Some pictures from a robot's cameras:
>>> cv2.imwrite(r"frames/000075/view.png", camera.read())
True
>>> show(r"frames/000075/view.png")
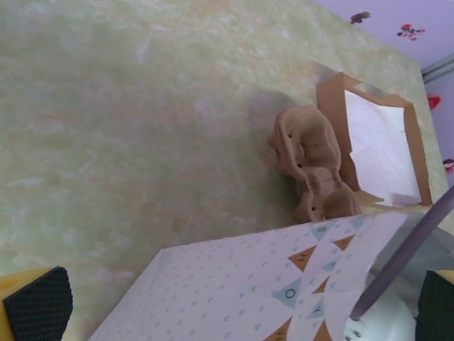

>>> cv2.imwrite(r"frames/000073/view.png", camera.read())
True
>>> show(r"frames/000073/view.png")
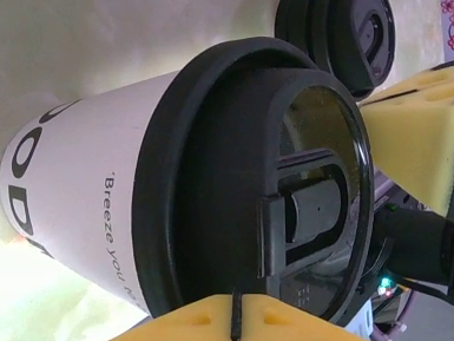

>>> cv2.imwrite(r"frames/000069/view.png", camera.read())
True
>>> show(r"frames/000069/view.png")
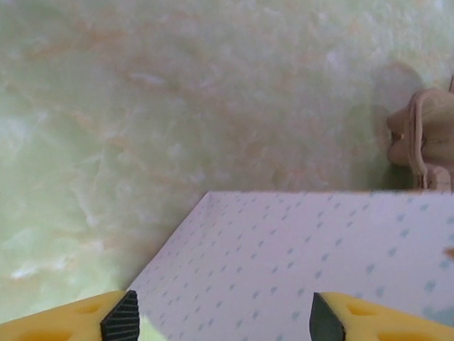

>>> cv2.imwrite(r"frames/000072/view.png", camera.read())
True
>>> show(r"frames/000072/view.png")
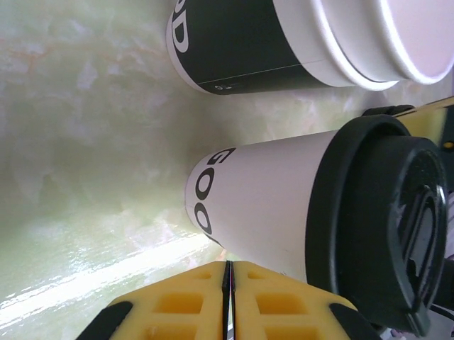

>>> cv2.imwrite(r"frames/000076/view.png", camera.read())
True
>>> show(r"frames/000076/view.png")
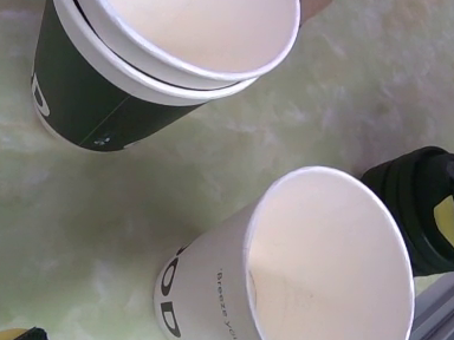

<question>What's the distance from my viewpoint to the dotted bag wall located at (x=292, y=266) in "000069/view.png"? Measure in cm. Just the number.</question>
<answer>16.7</answer>
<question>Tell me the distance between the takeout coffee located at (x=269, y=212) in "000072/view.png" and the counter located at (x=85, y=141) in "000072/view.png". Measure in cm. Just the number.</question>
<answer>10.2</answer>
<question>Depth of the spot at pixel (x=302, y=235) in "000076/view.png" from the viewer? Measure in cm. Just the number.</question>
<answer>22.6</answer>
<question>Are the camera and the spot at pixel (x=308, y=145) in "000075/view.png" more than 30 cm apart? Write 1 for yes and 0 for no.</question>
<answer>1</answer>
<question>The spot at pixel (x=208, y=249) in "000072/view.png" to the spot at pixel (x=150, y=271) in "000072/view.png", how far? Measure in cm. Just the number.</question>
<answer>4.3</answer>
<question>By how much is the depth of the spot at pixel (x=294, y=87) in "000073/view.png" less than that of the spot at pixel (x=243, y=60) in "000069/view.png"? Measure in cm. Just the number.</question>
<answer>22.8</answer>
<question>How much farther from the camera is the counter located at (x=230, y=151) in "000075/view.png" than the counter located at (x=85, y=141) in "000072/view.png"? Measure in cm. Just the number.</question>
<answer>32.9</answer>
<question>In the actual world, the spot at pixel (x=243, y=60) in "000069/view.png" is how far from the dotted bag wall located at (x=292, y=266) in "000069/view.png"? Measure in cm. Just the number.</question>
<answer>22.7</answer>
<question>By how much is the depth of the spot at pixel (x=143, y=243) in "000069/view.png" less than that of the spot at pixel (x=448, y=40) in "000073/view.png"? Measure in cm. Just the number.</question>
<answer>35.4</answer>
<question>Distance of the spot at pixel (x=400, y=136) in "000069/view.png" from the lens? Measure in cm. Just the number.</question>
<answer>43.0</answer>
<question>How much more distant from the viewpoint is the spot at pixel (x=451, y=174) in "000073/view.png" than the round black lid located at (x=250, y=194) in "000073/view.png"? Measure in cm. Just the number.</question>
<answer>3.8</answer>
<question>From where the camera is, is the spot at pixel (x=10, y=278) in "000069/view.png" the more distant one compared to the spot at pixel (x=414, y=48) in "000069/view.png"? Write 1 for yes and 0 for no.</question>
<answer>0</answer>
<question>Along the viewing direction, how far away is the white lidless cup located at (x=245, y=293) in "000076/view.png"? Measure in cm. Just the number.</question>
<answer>15.3</answer>
